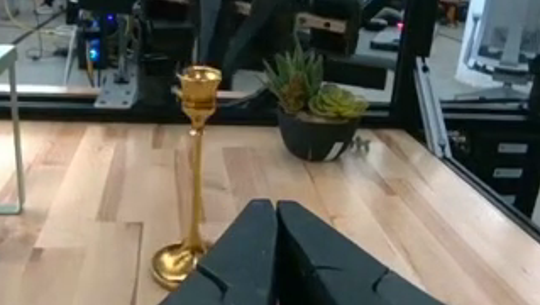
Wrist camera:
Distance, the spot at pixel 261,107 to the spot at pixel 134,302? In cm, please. About 36.6cm
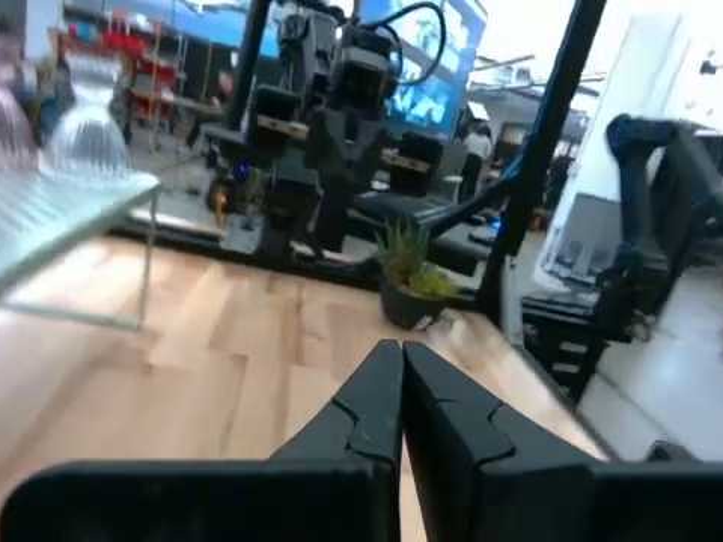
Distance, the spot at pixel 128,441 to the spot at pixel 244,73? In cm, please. About 74.2cm
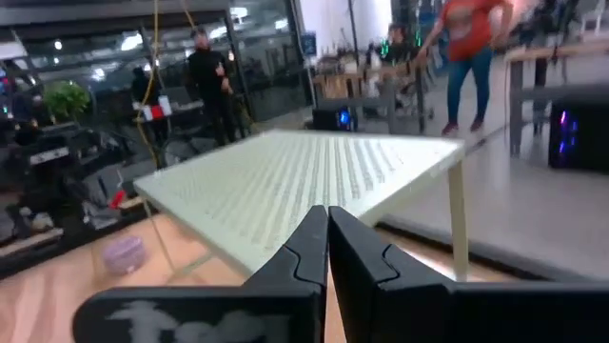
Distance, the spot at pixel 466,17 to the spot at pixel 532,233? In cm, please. About 204.9cm
